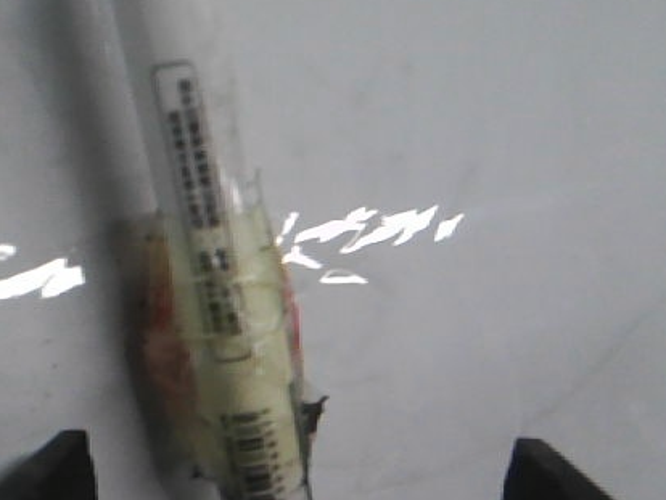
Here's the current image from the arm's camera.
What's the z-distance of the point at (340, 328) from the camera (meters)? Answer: Approximately 0.162 m
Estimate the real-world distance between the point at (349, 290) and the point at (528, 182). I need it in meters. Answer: Approximately 0.059 m
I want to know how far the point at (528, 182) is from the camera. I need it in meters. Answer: Approximately 0.193 m
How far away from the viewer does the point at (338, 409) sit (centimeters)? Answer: Approximately 16.3 cm
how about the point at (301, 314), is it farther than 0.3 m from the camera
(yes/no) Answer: No
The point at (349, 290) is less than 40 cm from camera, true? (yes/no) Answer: Yes
